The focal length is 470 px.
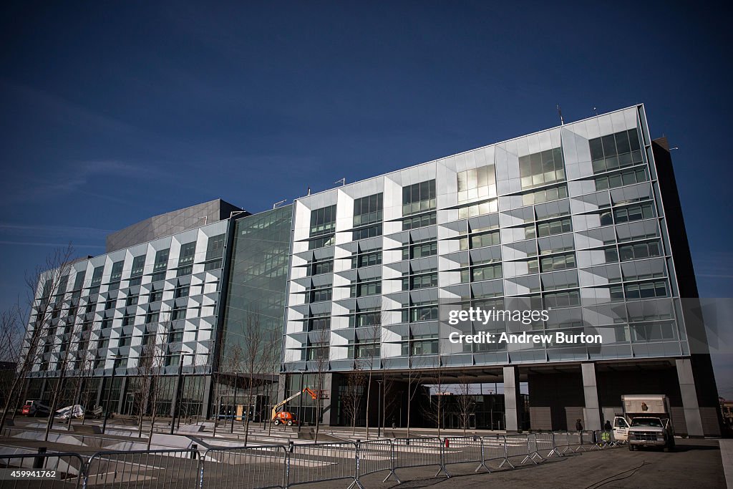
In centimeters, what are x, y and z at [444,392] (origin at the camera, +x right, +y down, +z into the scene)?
(1073, 2047, 6438)

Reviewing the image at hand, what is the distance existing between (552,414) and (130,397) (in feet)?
209

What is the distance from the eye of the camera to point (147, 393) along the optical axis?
38719 millimetres

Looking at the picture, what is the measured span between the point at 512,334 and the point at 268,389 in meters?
35.5

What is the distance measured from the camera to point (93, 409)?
75.5m

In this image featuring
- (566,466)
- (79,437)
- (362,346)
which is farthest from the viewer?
(362,346)

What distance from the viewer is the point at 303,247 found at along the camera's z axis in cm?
6312

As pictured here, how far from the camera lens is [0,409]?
58406 millimetres

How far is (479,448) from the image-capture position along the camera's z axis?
22.0m

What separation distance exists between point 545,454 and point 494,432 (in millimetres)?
24345

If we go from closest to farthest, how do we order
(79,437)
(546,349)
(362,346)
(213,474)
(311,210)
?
1. (213,474)
2. (79,437)
3. (546,349)
4. (362,346)
5. (311,210)

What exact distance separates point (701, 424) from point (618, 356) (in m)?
7.46

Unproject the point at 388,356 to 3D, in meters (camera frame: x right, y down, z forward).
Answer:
(2.42, 12.47, 51.69)

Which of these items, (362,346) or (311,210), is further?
(311,210)

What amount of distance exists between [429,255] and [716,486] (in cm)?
3866

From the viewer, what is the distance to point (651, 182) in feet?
139

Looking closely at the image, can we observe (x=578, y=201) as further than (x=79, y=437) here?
Yes

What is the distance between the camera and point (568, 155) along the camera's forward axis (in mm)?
47312

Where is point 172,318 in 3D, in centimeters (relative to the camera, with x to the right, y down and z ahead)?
(-3033, 1166, 7300)

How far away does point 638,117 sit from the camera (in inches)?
1746

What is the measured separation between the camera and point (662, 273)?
4038 centimetres

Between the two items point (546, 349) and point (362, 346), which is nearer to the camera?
point (546, 349)

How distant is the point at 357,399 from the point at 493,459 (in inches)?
1406
